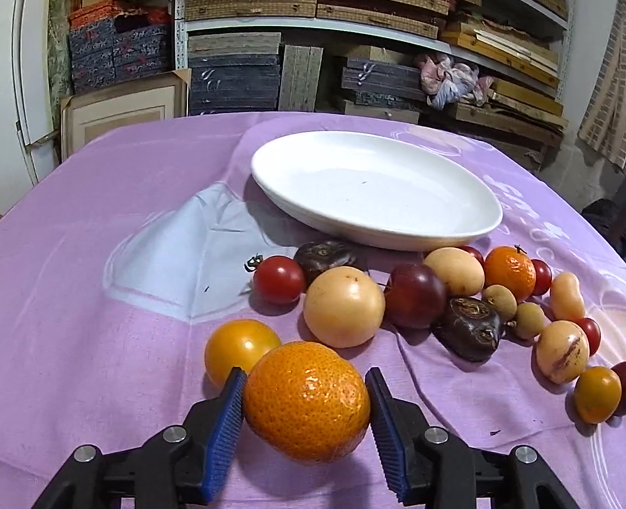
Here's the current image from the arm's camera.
| estimated depth of the spot at x=402, y=233 | 8.1 in |
| less depth (the spot at x=284, y=228 vs the spot at x=279, y=411) | the spot at x=279, y=411 |
| true distance the spot at x=296, y=215 to the spot at x=402, y=233 | 3.2 in |
| more distant: the spot at x=542, y=313 or the spot at x=477, y=153 | the spot at x=477, y=153 |
| camera-to-spot at x=253, y=394 distance | 3.5 in |
